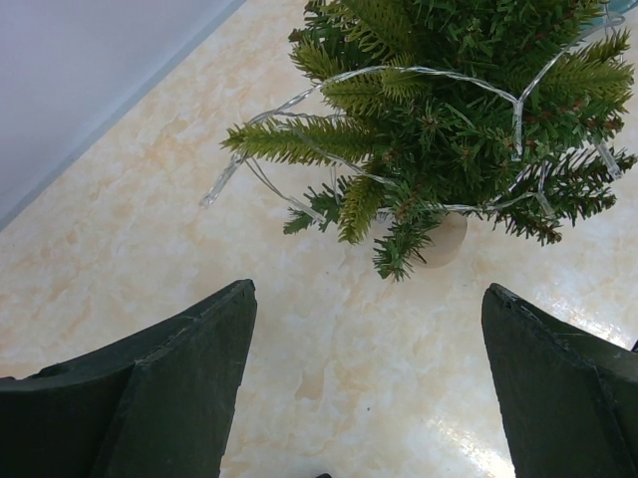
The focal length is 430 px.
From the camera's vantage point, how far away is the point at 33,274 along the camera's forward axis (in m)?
0.59

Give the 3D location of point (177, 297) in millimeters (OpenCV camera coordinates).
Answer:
(-169, 70, 539)

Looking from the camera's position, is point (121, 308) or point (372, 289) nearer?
point (372, 289)

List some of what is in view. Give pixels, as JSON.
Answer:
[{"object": "clear light string", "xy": [443, 73]}]

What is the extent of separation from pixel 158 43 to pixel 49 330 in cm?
42.6

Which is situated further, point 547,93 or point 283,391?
point 283,391

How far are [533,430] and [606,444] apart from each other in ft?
0.11

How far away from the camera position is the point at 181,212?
57.8 cm

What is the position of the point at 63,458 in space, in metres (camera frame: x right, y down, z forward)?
(-0.036, 0.031, 0.064)

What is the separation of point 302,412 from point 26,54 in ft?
1.75

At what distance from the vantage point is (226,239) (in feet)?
1.81

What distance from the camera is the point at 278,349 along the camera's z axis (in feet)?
1.62

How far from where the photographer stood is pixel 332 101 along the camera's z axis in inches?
7.43

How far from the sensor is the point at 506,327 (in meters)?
0.12

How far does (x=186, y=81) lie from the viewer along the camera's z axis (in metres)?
0.65

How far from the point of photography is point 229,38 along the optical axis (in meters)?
0.67

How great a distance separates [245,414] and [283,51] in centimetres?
49.5

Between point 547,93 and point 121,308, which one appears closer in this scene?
point 547,93
